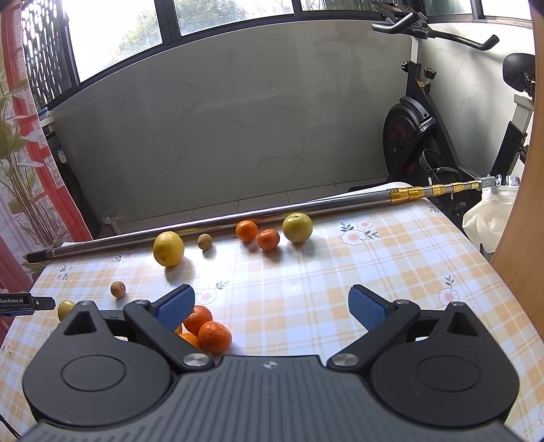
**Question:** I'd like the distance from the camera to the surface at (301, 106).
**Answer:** 125.2 cm

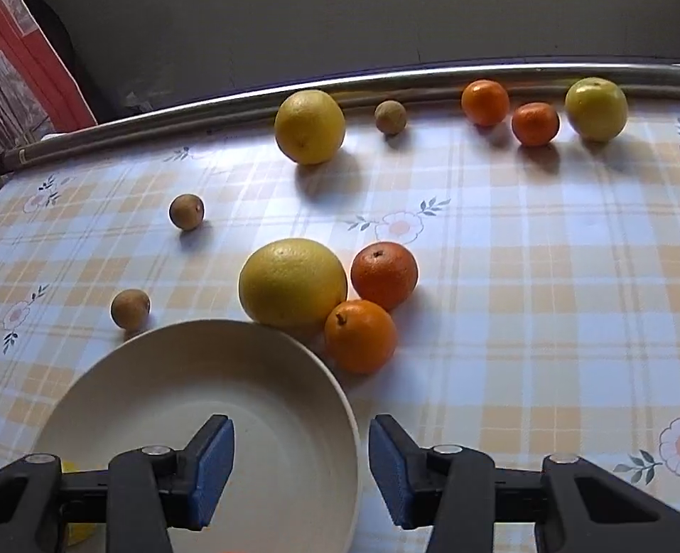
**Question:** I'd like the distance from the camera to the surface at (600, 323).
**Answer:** 26.0 cm

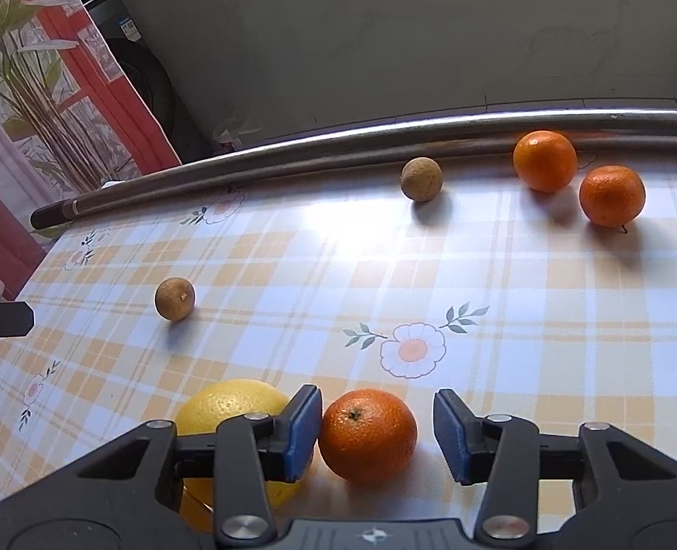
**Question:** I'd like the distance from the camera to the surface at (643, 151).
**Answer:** 22.4 cm

